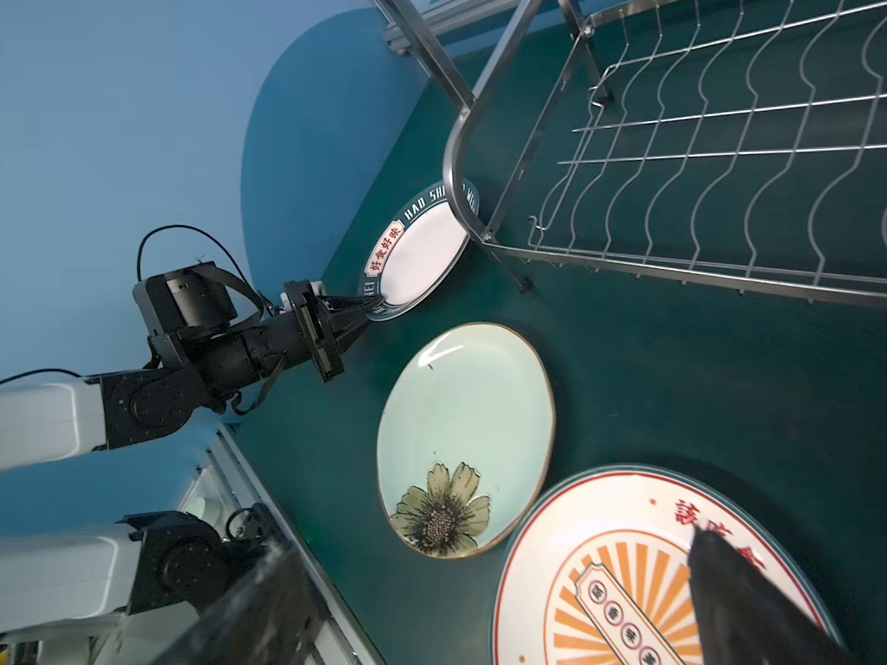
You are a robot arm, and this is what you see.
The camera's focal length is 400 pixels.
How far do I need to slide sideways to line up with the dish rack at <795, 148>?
23.4 centimeters right.
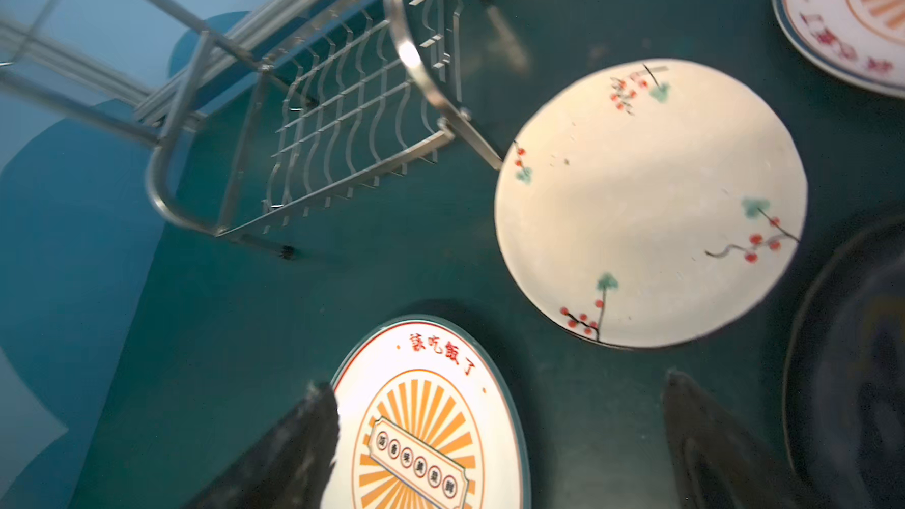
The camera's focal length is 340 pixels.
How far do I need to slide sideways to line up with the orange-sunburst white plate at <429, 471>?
4.6 centimeters left.
